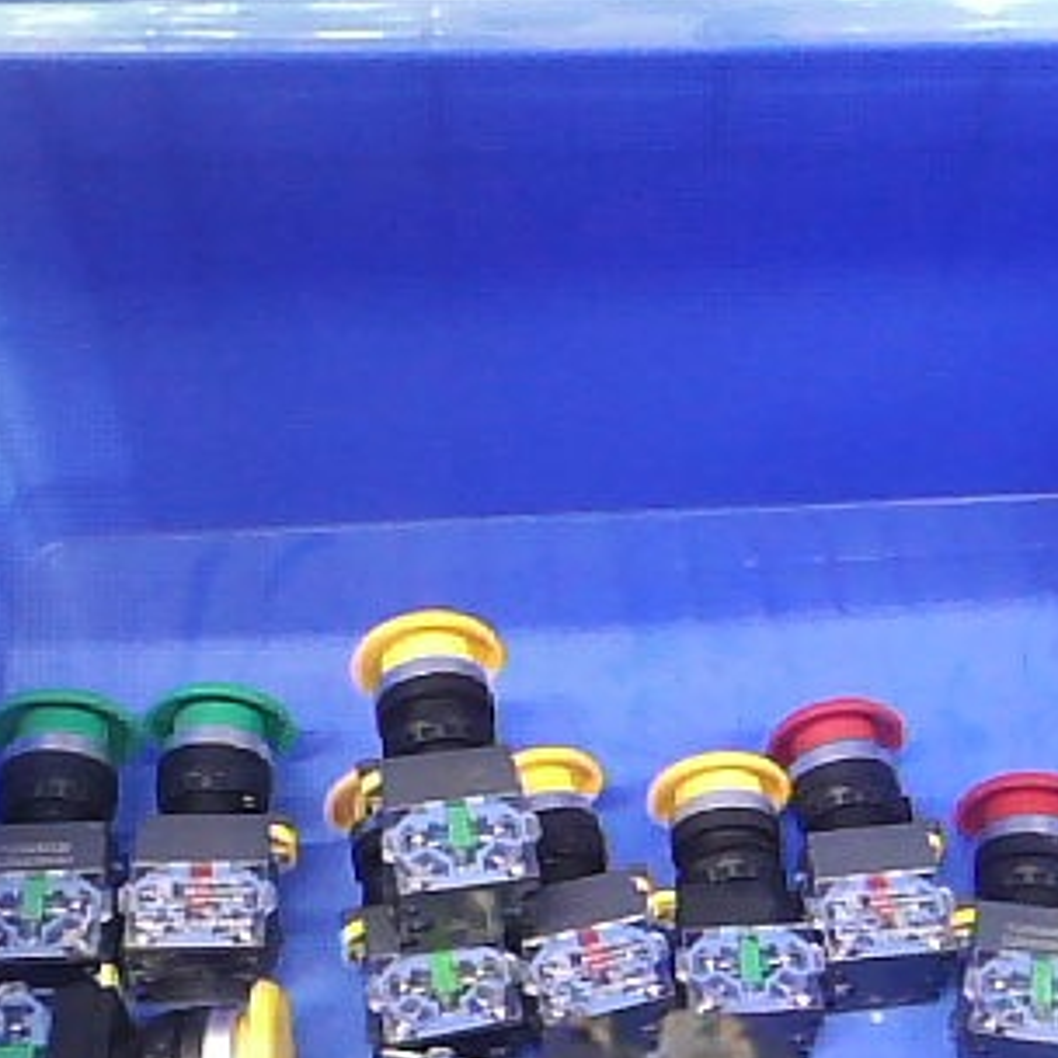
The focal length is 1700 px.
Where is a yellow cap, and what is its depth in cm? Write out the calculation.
Location: (433, 631)
Opposite edges: (353, 659), (494, 635)
Apparent size = sqrt((494 - 353)^2 + (659 - 635)^2) = 143 px
Physical size: about 3.6 cm
Depth = focal length * physical size / apparent size = 1700 * 3.6 / 143 = 42.8 cm
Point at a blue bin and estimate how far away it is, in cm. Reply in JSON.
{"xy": [1045, 370], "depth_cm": 50.8}
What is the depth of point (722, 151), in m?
0.44
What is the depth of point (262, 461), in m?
0.50
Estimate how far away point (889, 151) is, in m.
0.44
